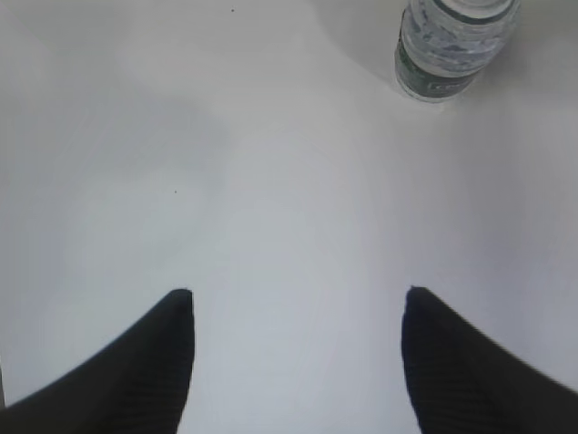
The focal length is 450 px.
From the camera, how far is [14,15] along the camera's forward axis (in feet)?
1.362

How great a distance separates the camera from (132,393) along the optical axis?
79 mm

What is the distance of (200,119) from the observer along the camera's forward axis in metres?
0.386

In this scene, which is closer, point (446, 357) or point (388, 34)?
point (446, 357)

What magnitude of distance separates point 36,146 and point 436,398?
1.397 ft

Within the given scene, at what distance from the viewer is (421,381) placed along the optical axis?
0.106 metres

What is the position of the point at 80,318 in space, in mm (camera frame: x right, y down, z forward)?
(-189, 92, 413)

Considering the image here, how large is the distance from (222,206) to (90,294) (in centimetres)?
14.8

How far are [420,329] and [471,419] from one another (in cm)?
2.6

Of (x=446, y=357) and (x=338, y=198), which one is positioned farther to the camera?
(x=338, y=198)

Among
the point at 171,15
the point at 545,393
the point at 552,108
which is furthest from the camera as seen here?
the point at 171,15

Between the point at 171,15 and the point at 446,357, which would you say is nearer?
the point at 446,357

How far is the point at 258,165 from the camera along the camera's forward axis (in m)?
0.378

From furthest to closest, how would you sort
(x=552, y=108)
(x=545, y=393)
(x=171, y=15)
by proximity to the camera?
(x=171, y=15) → (x=552, y=108) → (x=545, y=393)

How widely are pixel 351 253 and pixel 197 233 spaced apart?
0.440ft

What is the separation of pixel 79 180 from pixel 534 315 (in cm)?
39.5

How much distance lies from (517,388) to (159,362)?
0.218ft

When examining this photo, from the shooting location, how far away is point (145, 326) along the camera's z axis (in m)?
0.096

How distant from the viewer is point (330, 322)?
0.371m

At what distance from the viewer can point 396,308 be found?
0.361 m

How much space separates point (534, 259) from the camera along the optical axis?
0.341 meters

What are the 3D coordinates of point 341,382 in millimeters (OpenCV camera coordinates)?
(43, 134, 371)

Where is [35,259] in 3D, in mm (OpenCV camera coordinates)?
(-234, 39, 420)
